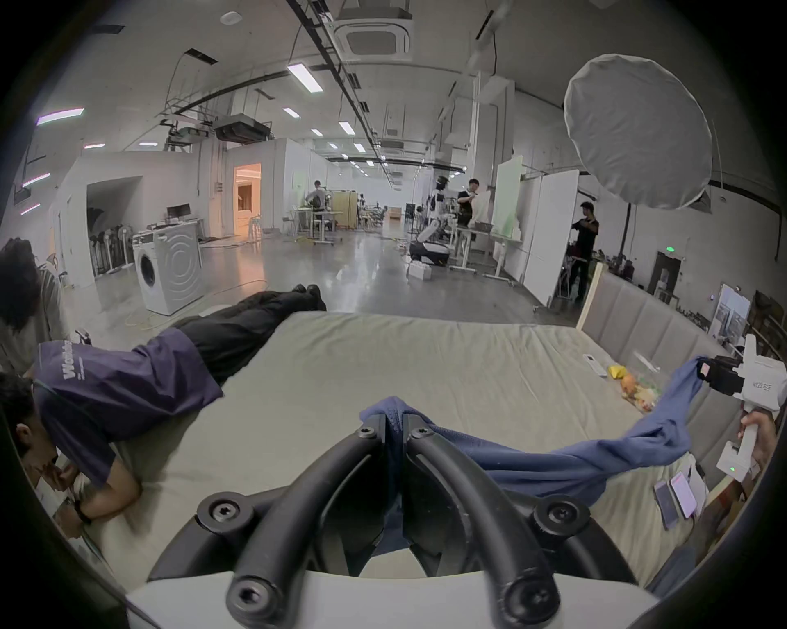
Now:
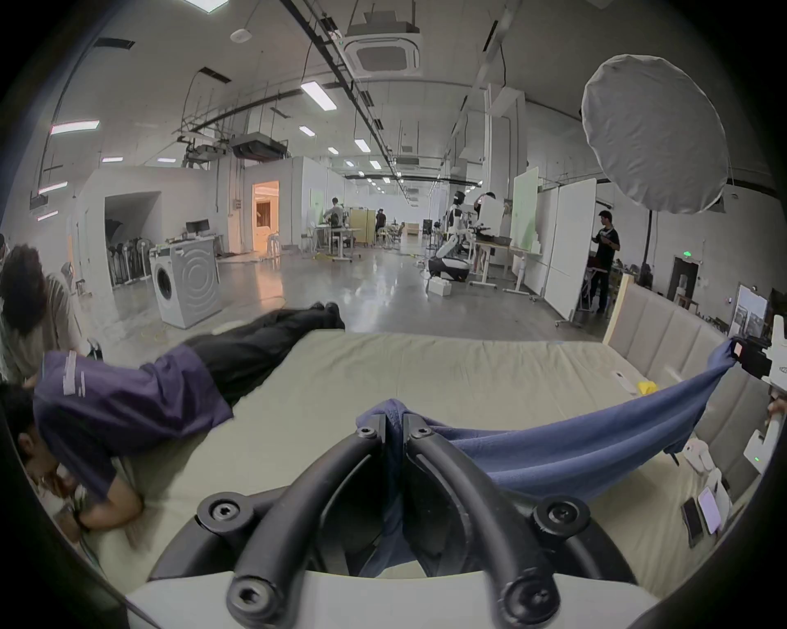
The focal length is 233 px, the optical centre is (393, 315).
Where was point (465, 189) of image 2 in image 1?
[449, 175]
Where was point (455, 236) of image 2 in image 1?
[436, 220]
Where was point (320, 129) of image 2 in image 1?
[305, 111]
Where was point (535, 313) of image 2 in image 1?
[513, 298]
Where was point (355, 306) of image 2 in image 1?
[336, 289]
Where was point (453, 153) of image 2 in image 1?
[439, 138]
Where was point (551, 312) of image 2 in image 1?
[530, 298]
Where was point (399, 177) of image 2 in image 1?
[383, 160]
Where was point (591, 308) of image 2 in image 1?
[570, 296]
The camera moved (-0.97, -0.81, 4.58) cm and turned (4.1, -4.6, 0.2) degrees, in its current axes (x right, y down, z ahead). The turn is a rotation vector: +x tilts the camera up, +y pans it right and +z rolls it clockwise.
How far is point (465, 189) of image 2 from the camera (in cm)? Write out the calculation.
Same point in image 1: (449, 175)
Lens distortion: too large to triangulate
Estimated depth ~ 605.7 cm
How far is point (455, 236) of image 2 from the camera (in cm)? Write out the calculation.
Same point in image 1: (436, 220)
Lens distortion: small
Corrected for the turn = (436, 220) rotated by (-4.1, 4.6, -0.2) degrees = (454, 237)
Parallax in x = 454 - 455 = -1 px, too small to triangulate
Estimated depth ~ 368.8 cm
